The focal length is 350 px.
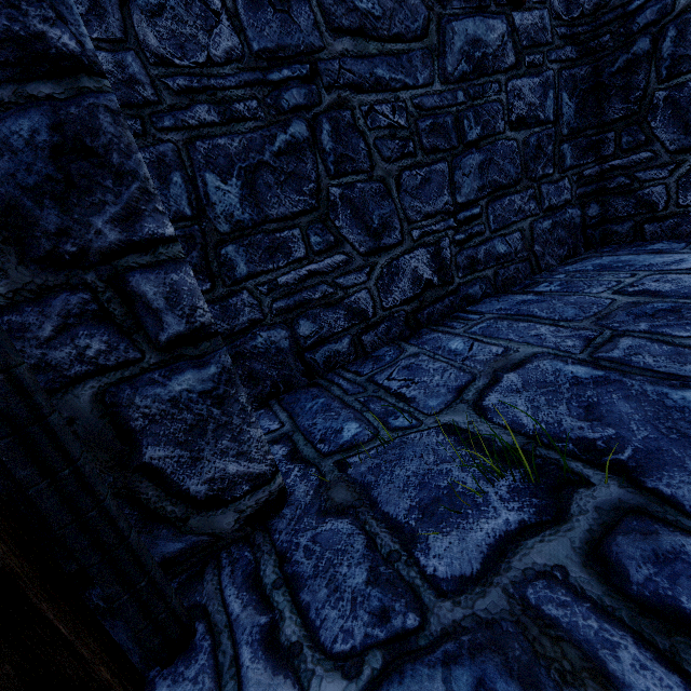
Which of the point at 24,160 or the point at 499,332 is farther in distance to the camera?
the point at 499,332

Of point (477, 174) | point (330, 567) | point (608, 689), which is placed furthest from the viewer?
point (477, 174)

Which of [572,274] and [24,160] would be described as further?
[572,274]

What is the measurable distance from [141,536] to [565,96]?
637 centimetres

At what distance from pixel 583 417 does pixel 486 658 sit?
1440mm

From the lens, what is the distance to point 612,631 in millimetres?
1122

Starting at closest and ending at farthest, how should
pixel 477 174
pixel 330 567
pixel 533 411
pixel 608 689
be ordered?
pixel 608 689
pixel 330 567
pixel 533 411
pixel 477 174

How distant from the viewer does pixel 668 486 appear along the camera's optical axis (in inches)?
59.5

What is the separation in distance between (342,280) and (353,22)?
2.38 metres

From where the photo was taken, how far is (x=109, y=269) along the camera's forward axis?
1.46 metres

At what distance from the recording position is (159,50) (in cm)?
267

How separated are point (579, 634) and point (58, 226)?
2.39 metres

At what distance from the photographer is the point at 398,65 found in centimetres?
350

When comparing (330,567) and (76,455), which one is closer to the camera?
(76,455)

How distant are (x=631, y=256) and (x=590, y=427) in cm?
376

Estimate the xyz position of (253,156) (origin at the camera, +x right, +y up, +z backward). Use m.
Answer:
(-0.82, 1.69, -3.08)

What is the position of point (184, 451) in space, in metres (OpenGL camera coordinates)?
(-0.81, -0.53, -1.73)

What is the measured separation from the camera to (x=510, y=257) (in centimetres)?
463

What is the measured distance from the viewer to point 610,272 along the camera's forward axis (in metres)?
4.14

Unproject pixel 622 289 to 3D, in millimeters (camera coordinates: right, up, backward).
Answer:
(2867, 576, -3576)

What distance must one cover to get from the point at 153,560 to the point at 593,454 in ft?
6.98

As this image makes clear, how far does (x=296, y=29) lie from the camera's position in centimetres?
304

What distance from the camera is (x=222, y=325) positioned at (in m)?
3.22
